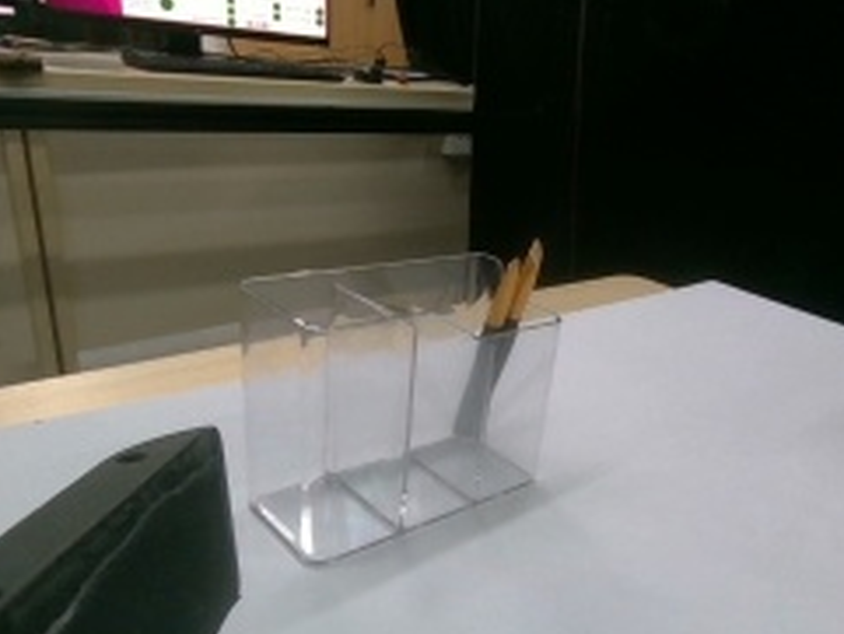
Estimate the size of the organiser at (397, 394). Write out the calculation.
True size ≈ 13.1 cm
Edge pixels: (248, 424), (547, 390)
Size in pixels = sqrt((547 - 248)^2 + (424 - 390)^2) = 301 px
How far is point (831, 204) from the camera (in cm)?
134.7
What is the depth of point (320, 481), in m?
0.284
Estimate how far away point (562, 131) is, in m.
1.557
